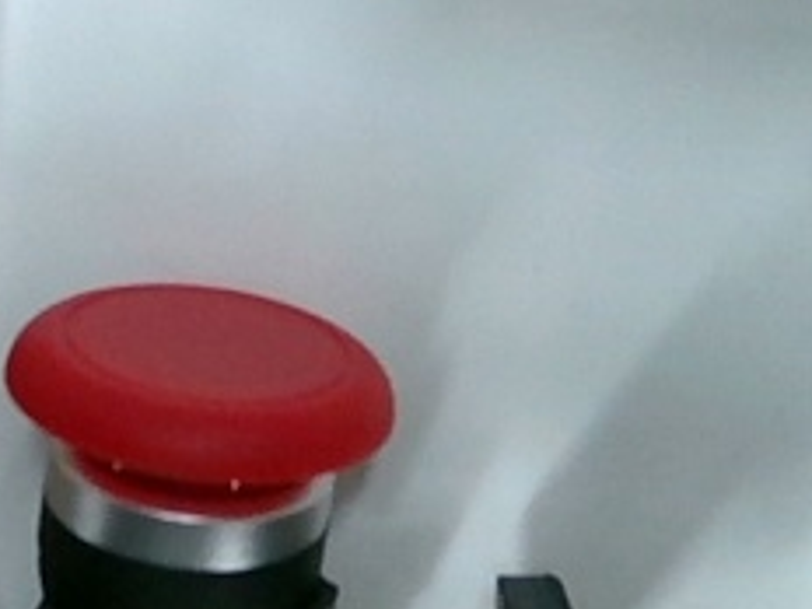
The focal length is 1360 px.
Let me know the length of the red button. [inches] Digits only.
1.5

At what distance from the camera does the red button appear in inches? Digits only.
5.0

